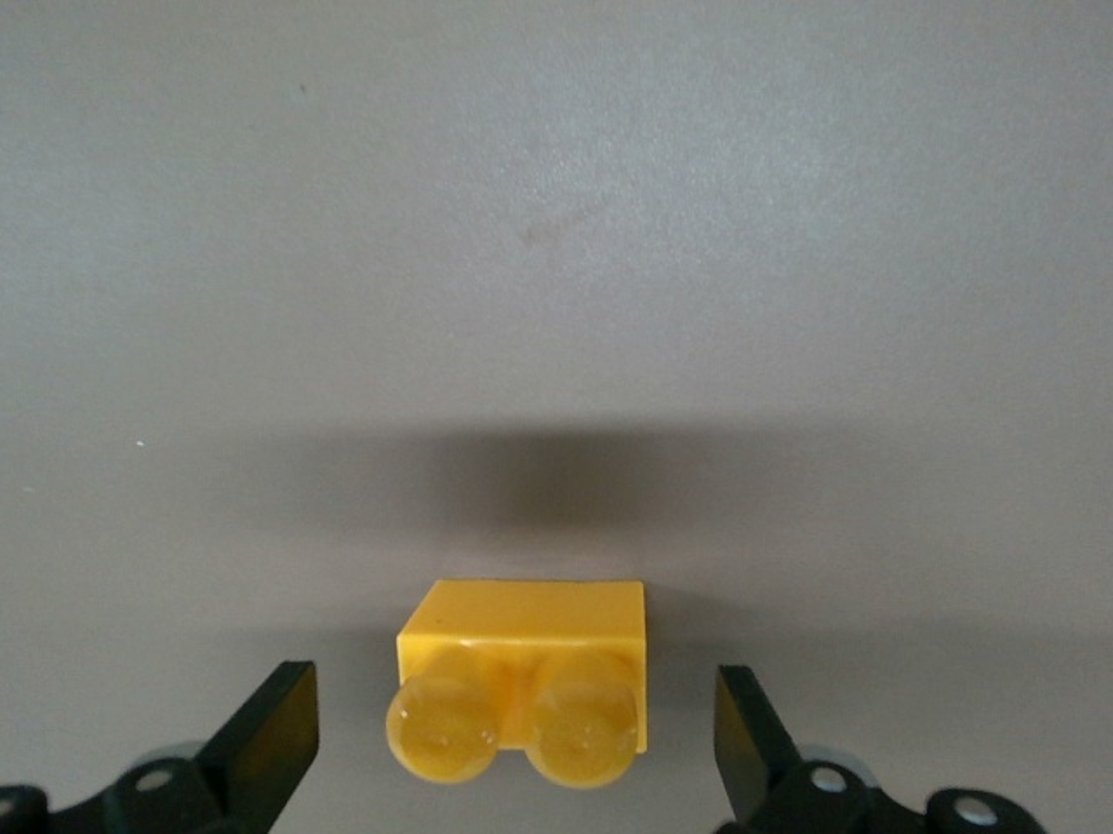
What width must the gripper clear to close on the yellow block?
58 mm
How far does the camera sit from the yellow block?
164 mm
